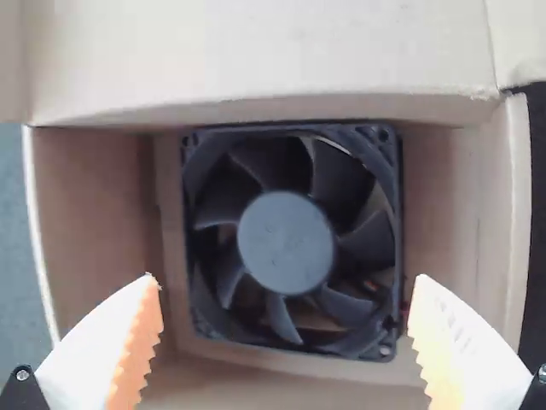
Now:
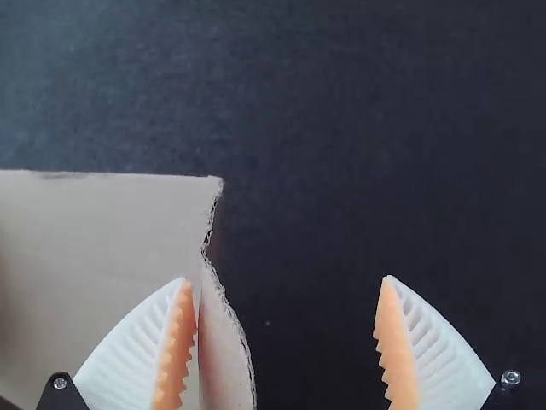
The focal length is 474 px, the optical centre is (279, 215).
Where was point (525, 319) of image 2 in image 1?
out of view
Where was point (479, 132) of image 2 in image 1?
out of view
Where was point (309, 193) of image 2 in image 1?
out of view
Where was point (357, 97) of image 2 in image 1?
out of view
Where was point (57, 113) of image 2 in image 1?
out of view
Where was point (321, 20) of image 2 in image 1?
out of view
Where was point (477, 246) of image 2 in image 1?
out of view
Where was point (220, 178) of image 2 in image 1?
out of view
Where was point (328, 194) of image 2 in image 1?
out of view
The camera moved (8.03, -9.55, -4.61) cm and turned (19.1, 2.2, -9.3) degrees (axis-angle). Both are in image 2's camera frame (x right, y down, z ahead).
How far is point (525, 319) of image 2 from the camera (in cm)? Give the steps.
Match in image 1: out of view, so can't triangulate
Depth by eye ≈ 21.8 cm
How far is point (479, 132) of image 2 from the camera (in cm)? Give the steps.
Match in image 1: out of view, so can't triangulate
Depth by eye ≈ 25.5 cm
